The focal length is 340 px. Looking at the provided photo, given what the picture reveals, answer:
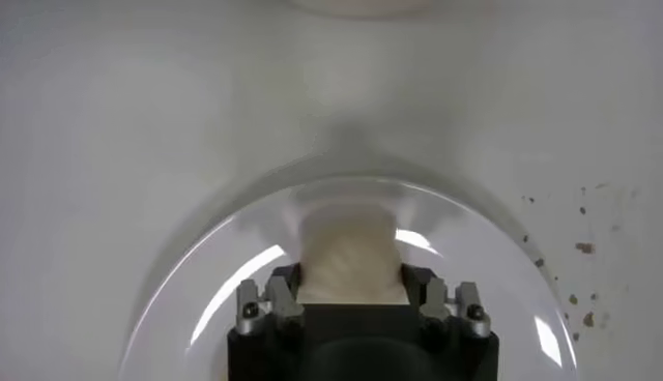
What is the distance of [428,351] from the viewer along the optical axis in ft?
0.442

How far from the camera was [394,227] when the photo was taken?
0.781 ft

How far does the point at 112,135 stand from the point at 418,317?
9.51 inches

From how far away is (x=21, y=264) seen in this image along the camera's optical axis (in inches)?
9.28

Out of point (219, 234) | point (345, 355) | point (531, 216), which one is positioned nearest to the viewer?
point (345, 355)

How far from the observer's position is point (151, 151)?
247mm

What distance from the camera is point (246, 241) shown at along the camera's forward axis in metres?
0.226

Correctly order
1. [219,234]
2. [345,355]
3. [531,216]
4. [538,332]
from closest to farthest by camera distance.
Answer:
[345,355] < [219,234] < [538,332] < [531,216]

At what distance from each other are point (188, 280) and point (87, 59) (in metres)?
0.180

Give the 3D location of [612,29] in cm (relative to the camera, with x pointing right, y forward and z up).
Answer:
(22.8, 27.7, 13.4)

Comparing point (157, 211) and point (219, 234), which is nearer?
point (219, 234)

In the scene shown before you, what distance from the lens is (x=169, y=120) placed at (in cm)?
24.9

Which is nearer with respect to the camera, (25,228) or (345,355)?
(345,355)

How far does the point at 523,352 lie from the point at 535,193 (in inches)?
4.73

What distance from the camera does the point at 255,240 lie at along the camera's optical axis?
0.228 m

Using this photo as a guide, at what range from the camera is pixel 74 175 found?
0.794ft

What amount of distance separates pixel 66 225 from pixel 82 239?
0.050ft

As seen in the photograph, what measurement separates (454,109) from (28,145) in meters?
0.315

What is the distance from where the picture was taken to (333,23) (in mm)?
260

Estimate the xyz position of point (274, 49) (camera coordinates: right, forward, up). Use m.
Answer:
(-0.047, 0.257, 0.108)

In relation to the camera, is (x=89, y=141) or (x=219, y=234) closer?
(x=219, y=234)

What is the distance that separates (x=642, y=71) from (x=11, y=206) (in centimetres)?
49.5

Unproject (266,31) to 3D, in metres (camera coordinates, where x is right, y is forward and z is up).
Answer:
(-0.052, 0.257, 0.122)
